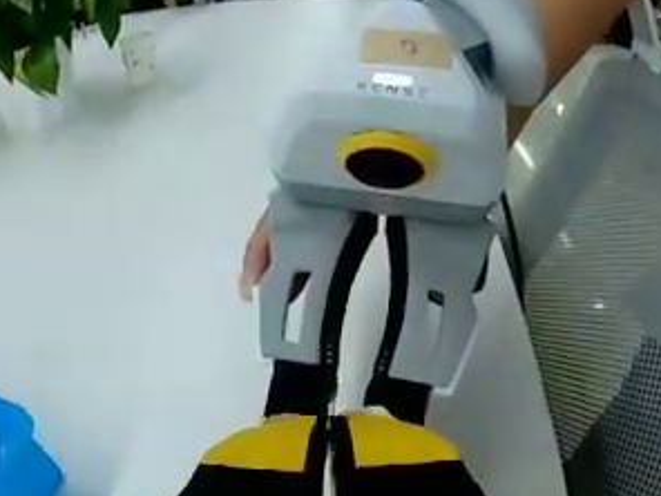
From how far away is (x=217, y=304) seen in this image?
0.31 m

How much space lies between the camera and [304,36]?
0.97 metres

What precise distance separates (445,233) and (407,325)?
3.7 centimetres

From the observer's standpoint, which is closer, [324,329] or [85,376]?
[324,329]

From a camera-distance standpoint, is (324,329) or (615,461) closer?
(324,329)

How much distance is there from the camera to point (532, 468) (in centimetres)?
20.1

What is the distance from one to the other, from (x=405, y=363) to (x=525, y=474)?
0.354 feet

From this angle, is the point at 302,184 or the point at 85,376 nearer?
the point at 302,184

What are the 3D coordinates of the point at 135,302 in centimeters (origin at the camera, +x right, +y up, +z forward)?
(-13.5, -4.0, 30.7)

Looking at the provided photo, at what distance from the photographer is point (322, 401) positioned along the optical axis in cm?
16.0

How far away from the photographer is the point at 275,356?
6.51 inches

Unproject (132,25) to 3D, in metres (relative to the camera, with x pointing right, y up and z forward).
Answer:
(-0.644, 0.708, 1.310)

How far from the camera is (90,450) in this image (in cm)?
21.3

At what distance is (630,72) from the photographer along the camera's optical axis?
257 millimetres

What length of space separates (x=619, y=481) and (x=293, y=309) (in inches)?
7.63

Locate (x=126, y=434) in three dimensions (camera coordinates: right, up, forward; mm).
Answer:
(-108, -102, 223)

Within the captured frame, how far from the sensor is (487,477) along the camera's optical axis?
20.1 cm

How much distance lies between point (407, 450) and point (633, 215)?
0.813ft

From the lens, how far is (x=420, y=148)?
0.12 meters

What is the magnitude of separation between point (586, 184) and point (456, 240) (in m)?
0.19

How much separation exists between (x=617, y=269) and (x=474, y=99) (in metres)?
0.21

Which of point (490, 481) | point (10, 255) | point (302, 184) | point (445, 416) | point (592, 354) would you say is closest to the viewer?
point (302, 184)

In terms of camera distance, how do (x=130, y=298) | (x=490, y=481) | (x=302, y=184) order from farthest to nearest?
(x=130, y=298)
(x=490, y=481)
(x=302, y=184)
